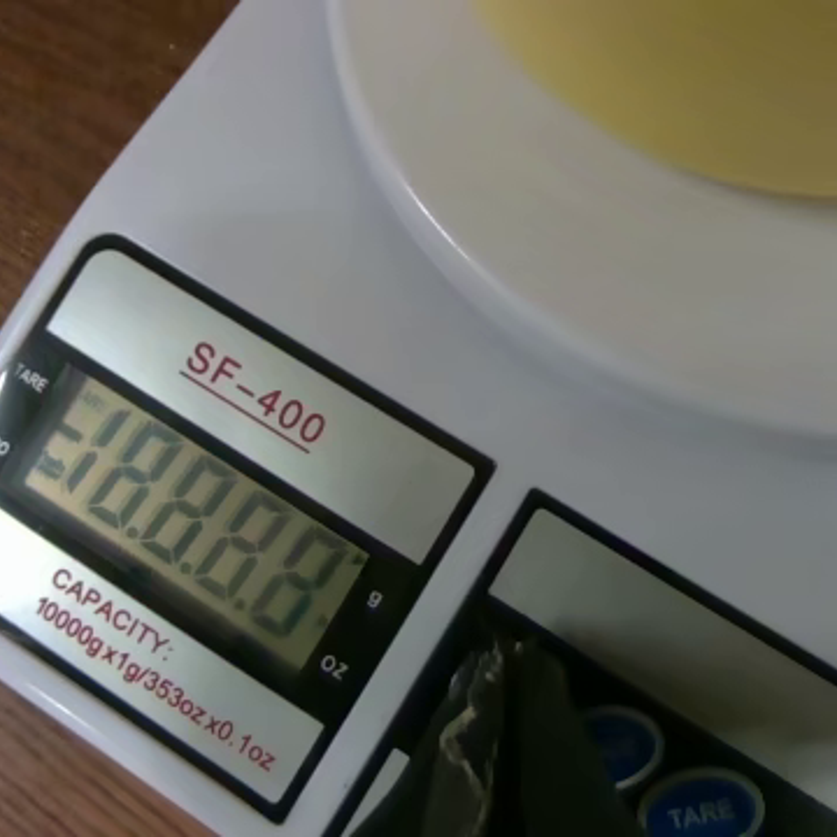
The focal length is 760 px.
Looking at a transparency of this image from the side where it reads correctly, is the display to the right or left?
Answer:
left
Where should a robot be, right or left of the scale at x=287, y=456, to push it away from the side edge of the picture it's nearest?
Answer:
left
